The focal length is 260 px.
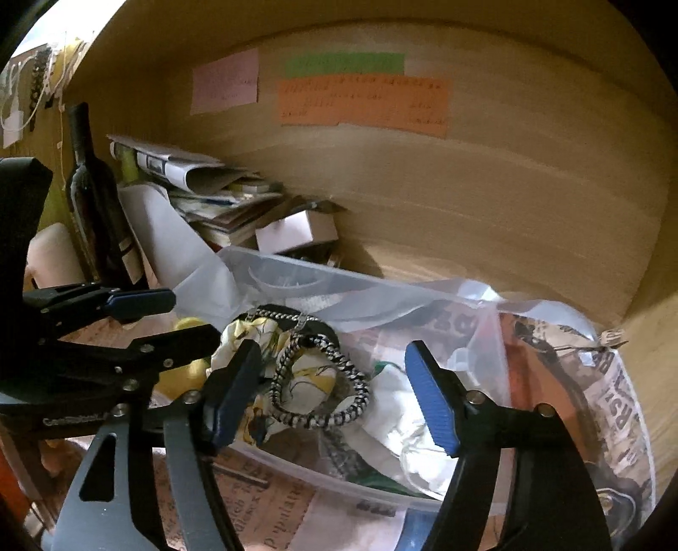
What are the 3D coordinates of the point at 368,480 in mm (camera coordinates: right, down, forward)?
(20, 116, 118)

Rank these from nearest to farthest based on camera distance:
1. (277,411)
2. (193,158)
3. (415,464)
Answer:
(415,464), (277,411), (193,158)

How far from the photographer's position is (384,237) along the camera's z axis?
309 mm

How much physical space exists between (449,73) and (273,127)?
0.22 metres

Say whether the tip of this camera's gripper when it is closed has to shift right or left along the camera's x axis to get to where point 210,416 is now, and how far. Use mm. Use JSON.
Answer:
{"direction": "left", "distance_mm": 39}

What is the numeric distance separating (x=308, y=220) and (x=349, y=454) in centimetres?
21.5

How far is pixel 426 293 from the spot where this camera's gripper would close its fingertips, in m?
0.11

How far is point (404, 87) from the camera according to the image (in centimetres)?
20.7

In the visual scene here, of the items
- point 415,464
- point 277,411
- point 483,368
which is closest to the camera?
point 415,464

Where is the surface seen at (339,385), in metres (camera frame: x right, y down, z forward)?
(0.003, 0.058, 0.137)

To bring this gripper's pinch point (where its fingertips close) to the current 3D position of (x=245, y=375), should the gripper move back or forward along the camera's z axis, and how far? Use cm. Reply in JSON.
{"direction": "back", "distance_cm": 3.7}

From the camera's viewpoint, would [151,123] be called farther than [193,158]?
Yes

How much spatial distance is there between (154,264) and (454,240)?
13.66 inches

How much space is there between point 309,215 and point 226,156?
0.20 m

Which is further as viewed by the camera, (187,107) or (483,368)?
(187,107)

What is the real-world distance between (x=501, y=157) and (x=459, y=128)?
0.170ft

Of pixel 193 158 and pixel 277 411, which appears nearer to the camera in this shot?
pixel 277 411

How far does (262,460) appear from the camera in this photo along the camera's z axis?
0.10m

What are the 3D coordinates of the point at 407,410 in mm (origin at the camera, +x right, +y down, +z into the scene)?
(34, 59, 106)

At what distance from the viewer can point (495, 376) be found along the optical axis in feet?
0.45

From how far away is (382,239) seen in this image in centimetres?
31.2

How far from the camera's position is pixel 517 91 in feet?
0.51

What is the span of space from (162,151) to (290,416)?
1.008ft

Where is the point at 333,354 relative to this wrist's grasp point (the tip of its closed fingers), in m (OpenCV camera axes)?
(-0.001, 0.005, 0.013)

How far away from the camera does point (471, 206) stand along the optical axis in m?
0.24

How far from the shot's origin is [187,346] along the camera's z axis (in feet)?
0.38

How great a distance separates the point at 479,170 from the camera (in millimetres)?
221
